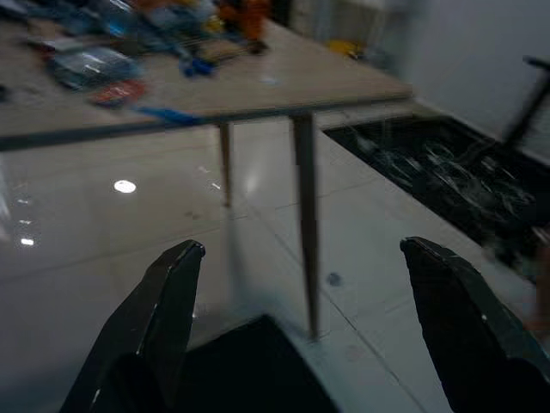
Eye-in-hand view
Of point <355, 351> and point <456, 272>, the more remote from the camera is point <355, 351>.
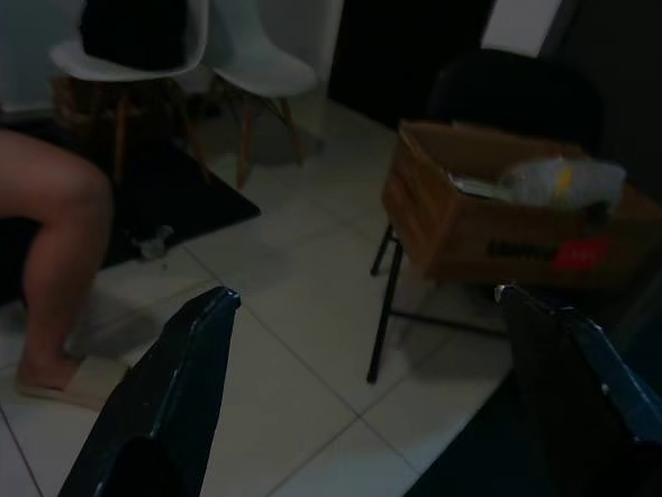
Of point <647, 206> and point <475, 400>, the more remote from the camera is point <475, 400>.
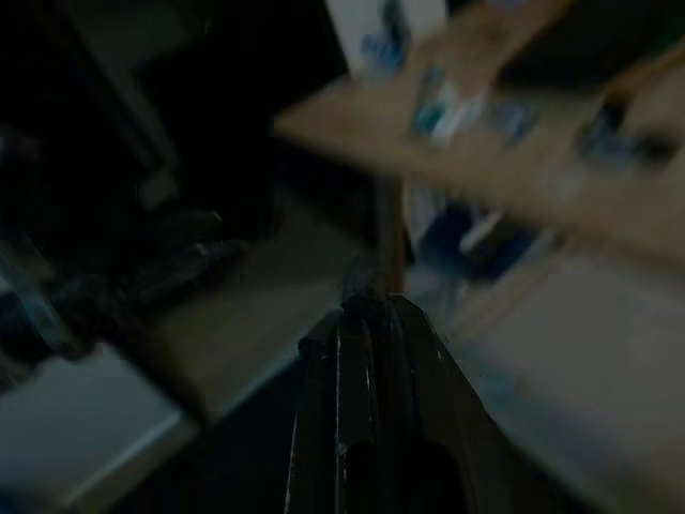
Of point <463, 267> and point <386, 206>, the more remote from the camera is point <463, 267>.
